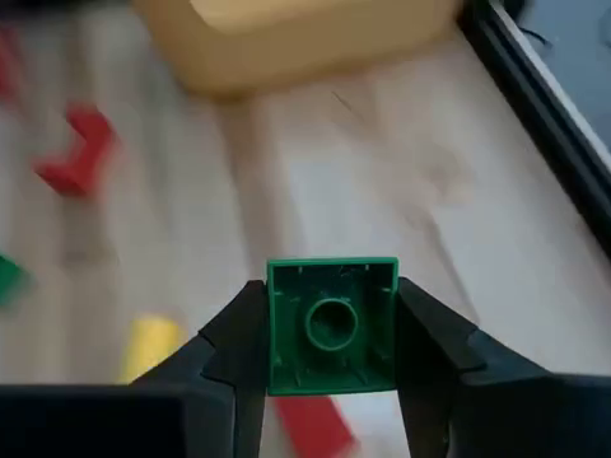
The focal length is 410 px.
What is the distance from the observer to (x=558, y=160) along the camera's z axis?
30.5cm

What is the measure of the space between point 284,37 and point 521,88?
18.4 cm

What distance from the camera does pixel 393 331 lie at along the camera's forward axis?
0.294 feet

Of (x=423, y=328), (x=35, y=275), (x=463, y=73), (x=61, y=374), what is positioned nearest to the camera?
(x=423, y=328)

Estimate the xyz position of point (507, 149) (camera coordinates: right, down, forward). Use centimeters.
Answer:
(14.8, -5.9, 31.5)

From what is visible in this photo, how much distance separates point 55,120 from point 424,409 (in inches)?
14.90

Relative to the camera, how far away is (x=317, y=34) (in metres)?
0.31

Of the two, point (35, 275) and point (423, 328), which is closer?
point (423, 328)

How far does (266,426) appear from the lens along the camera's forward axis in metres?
0.23

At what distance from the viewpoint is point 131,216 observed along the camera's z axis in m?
0.30

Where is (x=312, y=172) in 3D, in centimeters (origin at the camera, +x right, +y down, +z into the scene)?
(0.5, -4.2, 31.0)

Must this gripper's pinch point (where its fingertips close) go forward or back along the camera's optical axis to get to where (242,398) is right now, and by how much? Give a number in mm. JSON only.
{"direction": "back", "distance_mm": 39}

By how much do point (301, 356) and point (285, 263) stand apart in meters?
0.02

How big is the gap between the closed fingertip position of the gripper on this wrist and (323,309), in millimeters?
11

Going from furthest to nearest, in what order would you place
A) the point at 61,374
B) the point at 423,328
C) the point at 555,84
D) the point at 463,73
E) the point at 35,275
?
the point at 463,73, the point at 555,84, the point at 35,275, the point at 61,374, the point at 423,328

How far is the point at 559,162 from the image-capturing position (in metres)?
0.30

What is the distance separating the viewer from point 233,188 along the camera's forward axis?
0.30 meters

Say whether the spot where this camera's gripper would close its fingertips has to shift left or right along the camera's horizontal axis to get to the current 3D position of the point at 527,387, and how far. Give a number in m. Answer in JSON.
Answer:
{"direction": "right", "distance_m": 0.023}

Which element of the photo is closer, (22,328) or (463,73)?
(22,328)

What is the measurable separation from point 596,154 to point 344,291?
0.27 metres

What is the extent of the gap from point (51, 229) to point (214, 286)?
13.5cm

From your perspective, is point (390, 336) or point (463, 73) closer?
point (390, 336)

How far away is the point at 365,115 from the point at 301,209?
3.89 inches

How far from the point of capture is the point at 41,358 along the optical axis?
0.825ft

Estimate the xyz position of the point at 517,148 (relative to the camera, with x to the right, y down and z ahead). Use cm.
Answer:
(15.6, -6.0, 31.5)

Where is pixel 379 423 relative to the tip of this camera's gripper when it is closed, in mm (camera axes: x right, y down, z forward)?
(39, 90, 125)

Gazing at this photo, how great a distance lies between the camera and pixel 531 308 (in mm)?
262
